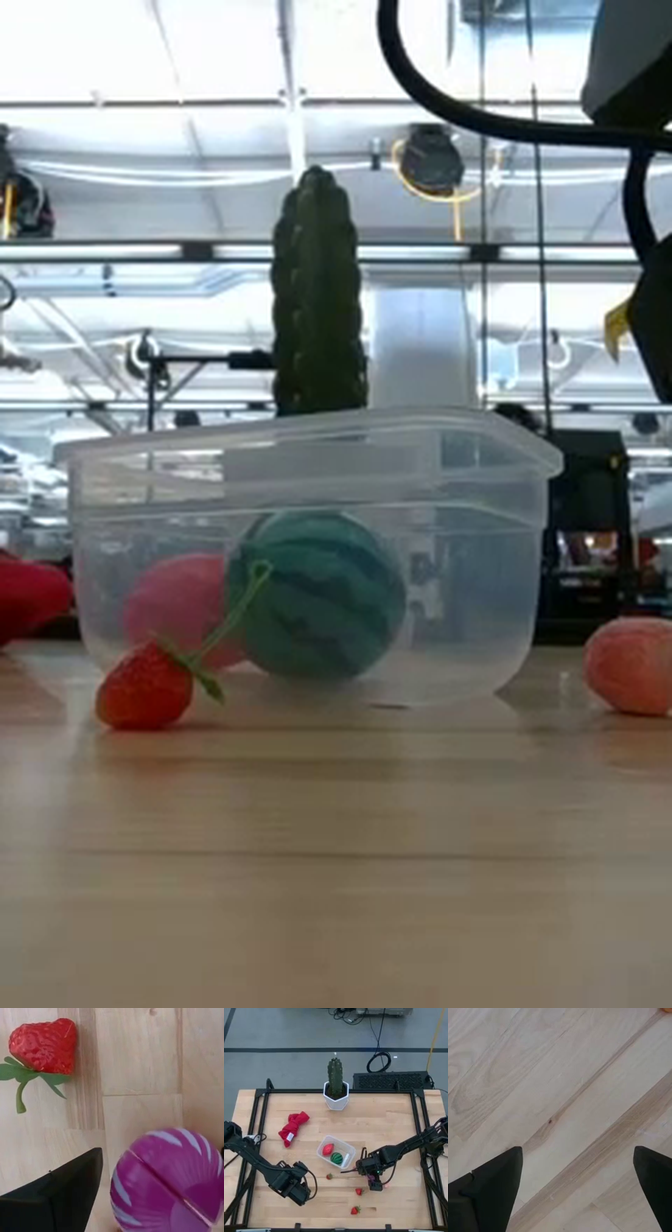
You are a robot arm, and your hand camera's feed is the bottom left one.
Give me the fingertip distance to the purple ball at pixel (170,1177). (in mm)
~32 mm
